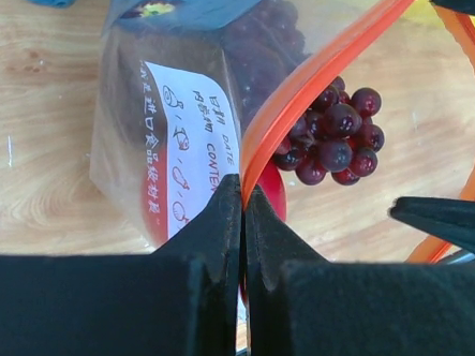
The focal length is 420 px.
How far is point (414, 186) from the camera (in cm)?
49.2
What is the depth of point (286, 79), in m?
0.121
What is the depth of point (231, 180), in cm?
13.8
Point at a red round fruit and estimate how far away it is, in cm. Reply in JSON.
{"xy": [365, 99], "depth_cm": 24.1}
